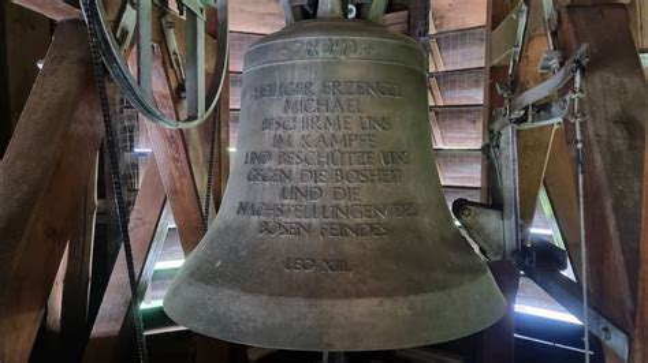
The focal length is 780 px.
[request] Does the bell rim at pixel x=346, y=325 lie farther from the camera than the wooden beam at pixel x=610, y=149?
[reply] no
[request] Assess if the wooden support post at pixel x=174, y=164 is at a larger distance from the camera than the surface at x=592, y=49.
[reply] yes
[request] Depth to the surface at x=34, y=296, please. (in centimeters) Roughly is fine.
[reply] roughly 214 centimeters
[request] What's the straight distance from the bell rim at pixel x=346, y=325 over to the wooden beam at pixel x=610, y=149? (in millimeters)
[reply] roughly 1007 millimeters
